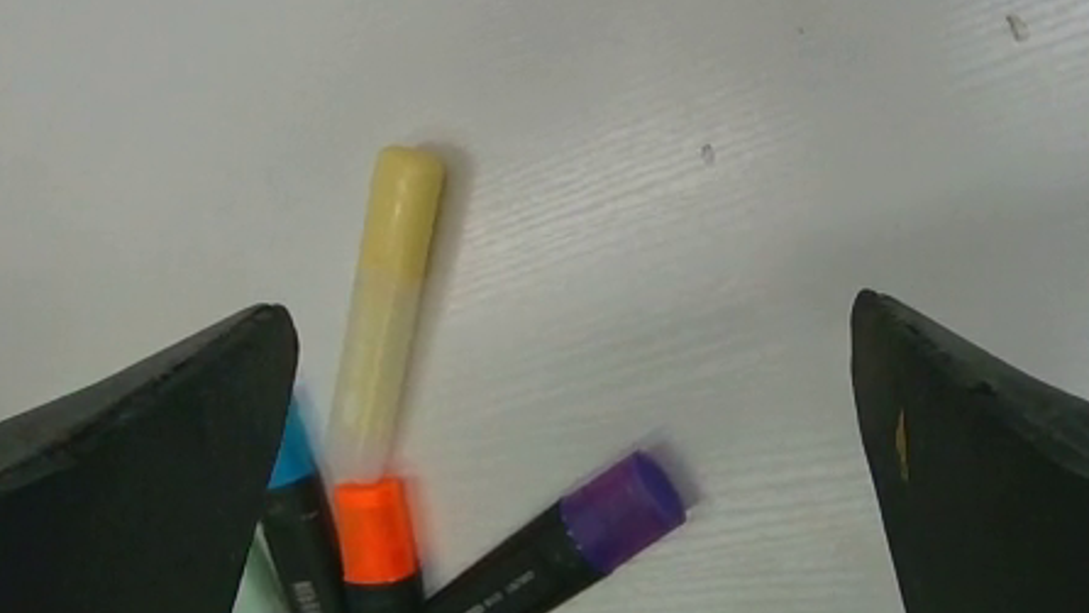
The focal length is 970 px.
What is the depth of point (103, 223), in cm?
38.7
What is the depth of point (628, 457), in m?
0.297
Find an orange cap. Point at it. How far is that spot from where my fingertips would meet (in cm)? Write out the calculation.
Where the fingertips would meet: at (569, 322), depth ≈ 14.9 cm
Orange cap: at (372, 509), depth ≈ 32.9 cm
Ahead = object depth - fingertip depth = 32.9 - 14.9 = 18.0 cm
Right of the fingertips ≈ -7.4 cm
Down from the fingertips ≈ 8.7 cm
Distance = √(ahead² + right² + down²) = √(18.0² + (-7.4)² + 8.7²) = 21.3 cm
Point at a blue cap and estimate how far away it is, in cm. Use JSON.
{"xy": [301, 460], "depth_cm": 34.6}
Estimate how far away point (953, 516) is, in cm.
10.5
